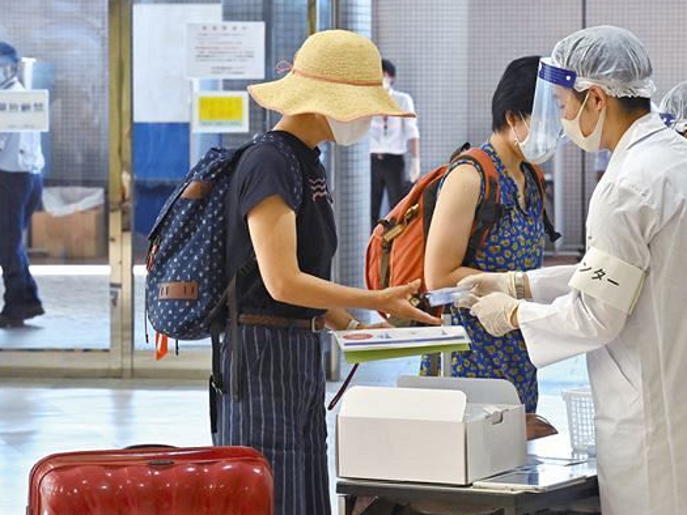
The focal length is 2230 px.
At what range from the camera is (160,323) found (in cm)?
493

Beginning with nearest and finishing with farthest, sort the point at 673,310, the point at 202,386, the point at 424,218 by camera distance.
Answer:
the point at 673,310, the point at 424,218, the point at 202,386

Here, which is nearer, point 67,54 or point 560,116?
point 560,116

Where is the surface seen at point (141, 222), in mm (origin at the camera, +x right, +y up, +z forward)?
(-1095, 189, 12109)

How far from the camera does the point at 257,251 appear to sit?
475 cm

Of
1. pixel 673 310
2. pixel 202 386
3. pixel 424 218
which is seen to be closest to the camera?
pixel 673 310

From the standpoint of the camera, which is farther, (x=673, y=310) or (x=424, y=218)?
(x=424, y=218)

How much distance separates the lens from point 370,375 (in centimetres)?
1230

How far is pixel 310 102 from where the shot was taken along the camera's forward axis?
493 centimetres

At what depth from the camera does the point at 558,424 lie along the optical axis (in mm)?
10032

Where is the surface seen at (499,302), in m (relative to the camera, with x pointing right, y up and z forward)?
(0.35, -0.10, 4.96)

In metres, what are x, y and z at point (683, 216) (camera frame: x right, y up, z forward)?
(0.69, 0.08, 4.53)

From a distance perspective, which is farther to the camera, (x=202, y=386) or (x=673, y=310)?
(x=202, y=386)

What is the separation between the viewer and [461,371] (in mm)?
5820

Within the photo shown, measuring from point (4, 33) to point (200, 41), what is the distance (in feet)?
3.68

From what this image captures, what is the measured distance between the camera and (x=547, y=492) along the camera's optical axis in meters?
4.56

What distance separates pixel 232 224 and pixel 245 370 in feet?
1.08

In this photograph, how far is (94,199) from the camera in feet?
40.2

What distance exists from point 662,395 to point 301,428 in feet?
2.90

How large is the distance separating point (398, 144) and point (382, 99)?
8.20m

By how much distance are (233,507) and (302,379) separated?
0.84 metres

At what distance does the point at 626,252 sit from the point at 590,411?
82 cm

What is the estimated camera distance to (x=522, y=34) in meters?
13.0
